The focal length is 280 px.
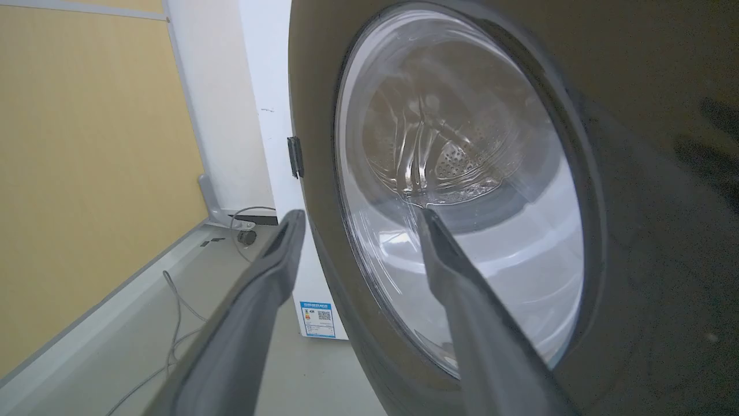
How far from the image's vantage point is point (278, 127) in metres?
0.432

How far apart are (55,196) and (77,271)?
19.7 centimetres

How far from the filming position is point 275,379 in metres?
0.599

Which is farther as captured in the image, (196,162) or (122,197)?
(196,162)

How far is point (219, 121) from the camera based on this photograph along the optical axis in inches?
39.63

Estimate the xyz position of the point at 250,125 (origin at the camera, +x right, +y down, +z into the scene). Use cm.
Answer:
(-41.0, -26.6, 100.2)

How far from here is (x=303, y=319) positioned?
63.2 centimetres

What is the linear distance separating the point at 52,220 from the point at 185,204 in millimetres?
393

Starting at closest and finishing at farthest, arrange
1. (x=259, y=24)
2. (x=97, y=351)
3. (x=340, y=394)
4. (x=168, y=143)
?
(x=259, y=24)
(x=340, y=394)
(x=97, y=351)
(x=168, y=143)

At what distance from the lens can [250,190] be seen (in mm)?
1127

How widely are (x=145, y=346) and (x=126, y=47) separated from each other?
80.1cm

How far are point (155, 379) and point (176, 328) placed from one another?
145 millimetres

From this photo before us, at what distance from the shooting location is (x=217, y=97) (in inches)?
38.11

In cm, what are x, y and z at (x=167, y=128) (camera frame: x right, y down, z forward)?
(-64.7, -23.3, 90.6)

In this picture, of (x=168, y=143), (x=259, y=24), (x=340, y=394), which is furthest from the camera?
(x=168, y=143)

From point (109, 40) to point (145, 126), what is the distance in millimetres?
236

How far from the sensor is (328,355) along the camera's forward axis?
640 mm

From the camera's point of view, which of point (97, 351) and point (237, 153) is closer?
point (97, 351)

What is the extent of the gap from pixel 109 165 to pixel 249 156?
0.413m

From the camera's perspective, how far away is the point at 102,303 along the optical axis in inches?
29.06

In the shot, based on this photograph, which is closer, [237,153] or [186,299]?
[186,299]

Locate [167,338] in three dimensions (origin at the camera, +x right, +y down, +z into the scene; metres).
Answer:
(-0.514, 0.360, 0.711)

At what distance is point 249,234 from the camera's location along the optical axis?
1081 mm
